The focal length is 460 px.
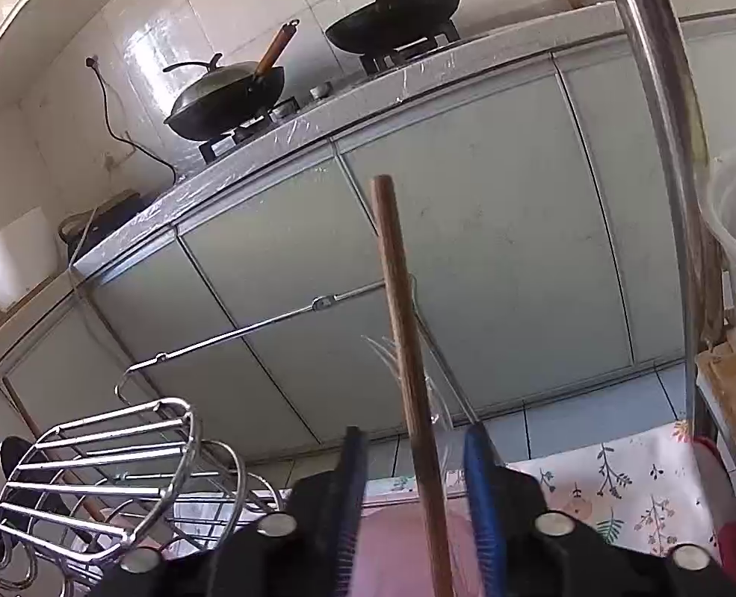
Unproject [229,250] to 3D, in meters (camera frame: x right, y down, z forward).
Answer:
(-0.280, -0.098, 0.901)

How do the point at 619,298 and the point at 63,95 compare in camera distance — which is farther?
the point at 63,95

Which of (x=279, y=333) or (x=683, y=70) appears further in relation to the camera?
(x=279, y=333)

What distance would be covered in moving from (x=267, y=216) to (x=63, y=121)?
126.2 cm

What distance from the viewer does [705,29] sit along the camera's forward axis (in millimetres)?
508

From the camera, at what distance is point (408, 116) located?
708mm

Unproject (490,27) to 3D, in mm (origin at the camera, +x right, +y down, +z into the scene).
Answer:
(309, -736, 1052)

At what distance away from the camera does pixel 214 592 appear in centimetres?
5.9

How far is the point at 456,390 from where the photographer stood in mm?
967

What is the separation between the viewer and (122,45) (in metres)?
1.237

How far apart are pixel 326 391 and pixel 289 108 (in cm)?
71.2

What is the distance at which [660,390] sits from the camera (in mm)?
847

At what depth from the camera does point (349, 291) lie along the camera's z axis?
900 millimetres

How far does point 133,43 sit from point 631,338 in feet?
5.540

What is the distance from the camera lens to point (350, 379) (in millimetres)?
1019

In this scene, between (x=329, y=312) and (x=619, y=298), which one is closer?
(x=619, y=298)

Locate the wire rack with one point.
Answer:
[113, 470]

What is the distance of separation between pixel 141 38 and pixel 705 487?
1715mm
